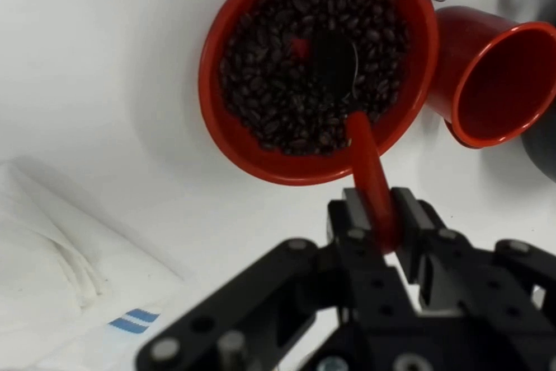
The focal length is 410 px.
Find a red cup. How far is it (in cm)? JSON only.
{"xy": [499, 74], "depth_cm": 31.9}
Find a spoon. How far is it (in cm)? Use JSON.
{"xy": [333, 50], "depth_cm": 28.5}
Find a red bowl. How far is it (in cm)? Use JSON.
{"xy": [296, 171], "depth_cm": 30.1}
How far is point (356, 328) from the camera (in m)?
0.090
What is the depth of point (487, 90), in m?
0.324
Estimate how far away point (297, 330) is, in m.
0.121
